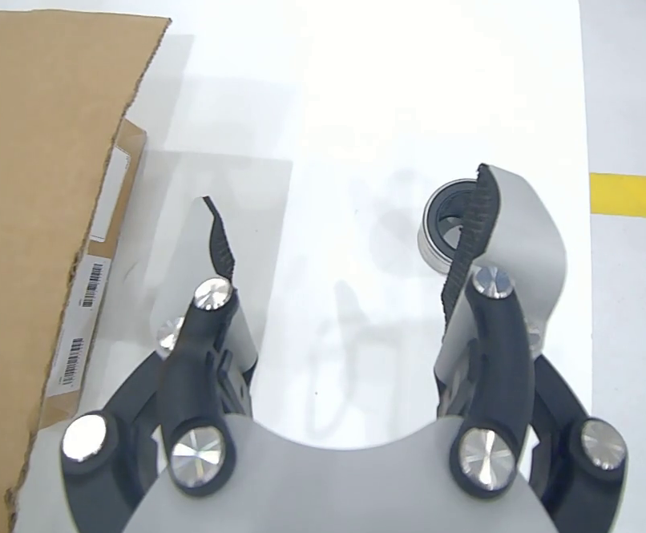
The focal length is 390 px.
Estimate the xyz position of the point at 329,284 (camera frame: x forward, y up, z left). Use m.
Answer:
(0.293, -0.013, -0.003)

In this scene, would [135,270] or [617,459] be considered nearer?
[617,459]

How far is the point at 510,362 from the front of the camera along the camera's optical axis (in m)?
0.07

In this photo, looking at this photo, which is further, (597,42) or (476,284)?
(597,42)

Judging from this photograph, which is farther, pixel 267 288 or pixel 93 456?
pixel 267 288

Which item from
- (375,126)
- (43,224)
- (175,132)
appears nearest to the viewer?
(43,224)

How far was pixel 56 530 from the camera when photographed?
12.61 inches

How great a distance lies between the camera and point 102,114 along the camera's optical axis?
14.9cm

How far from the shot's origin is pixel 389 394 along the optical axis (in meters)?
0.28

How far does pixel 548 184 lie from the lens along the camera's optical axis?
0.26m

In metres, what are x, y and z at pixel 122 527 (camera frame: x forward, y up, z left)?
(0.068, -0.041, 0.032)

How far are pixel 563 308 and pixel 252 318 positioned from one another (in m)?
0.22

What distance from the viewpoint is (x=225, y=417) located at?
0.238ft

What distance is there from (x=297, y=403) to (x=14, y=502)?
17.2 cm

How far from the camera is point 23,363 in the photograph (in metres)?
0.14

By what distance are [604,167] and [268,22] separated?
844 mm

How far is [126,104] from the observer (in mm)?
149

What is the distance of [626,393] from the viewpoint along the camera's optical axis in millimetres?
745

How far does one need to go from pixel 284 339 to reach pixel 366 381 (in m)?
0.07

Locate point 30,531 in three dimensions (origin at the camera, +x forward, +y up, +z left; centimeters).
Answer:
(32.5, -20.2, 22.3)

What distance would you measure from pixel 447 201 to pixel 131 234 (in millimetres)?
259

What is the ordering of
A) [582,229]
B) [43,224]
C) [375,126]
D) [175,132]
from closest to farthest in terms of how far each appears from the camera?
[43,224] < [582,229] < [375,126] < [175,132]

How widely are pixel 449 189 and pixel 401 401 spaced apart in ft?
0.49
